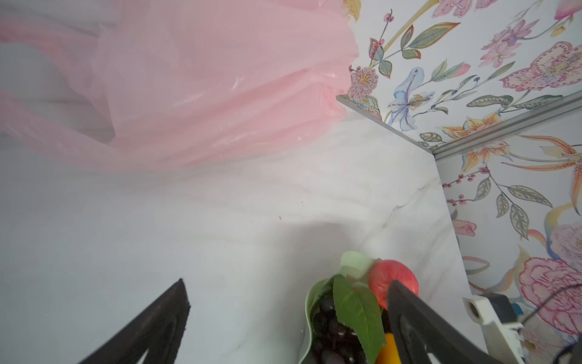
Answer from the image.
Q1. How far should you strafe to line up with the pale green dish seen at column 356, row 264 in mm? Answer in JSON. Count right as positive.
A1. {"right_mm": 97}

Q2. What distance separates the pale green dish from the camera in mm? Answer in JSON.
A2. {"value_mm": 281}

